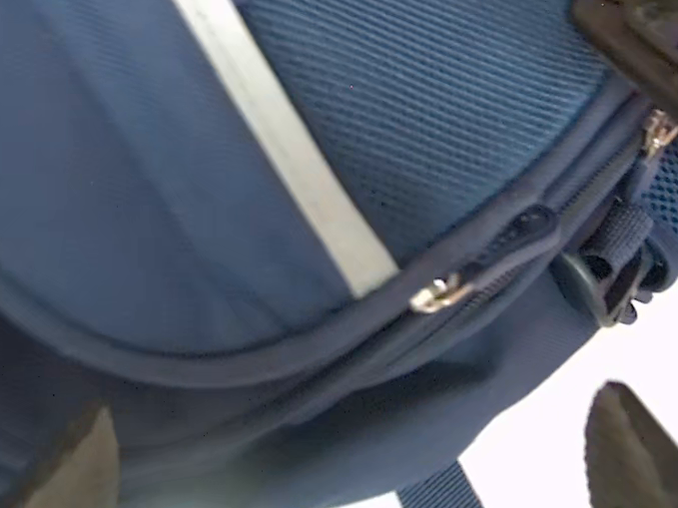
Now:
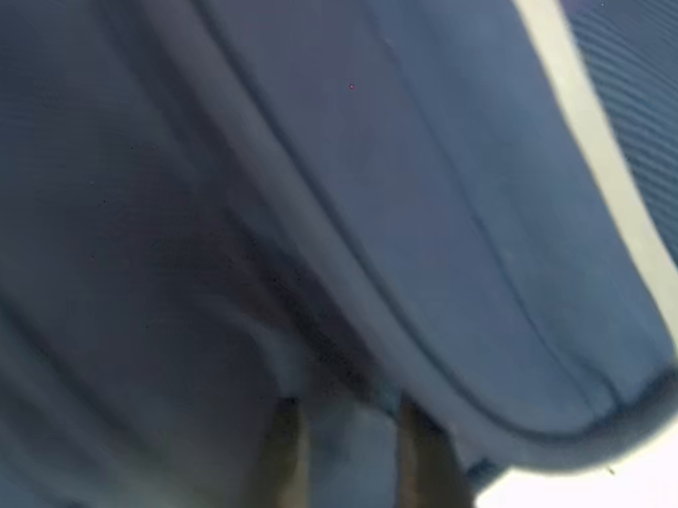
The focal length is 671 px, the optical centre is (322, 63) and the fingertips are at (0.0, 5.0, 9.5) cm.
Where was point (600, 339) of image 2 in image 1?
[262, 277]
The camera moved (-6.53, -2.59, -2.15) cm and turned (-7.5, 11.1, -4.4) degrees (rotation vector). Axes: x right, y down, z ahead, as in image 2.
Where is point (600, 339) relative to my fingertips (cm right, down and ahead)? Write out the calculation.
In image 1: (262, 277)
Lens distortion: small
With the camera's turn undone = (262, 277) rotated by (7.5, -11.1, 4.4) degrees = (118, 180)
Shift in x = 118 - 600 = -482 px
Pixels from centre = 118 - 322 = -204 px
Depth = (focal length · move right - pixels from centre · move ahead) / shift = (671 · (-6.53) - (-204) · (-2.15)) / (-482) = (-4381.63 - 438.6) / (-482) = -4820.23 / (-482) = 10.0 cm
Right of the camera ≈ 4.1 cm
Down from the camera ≈ 3.9 cm
From the fingertips = (right, down, depth) - fingertips = (4.1, 3.9, 10.0) - (0.0, 5.0, 9.5) = (4.1, -1.1, 0.5) cm
Between the fingers? maybe
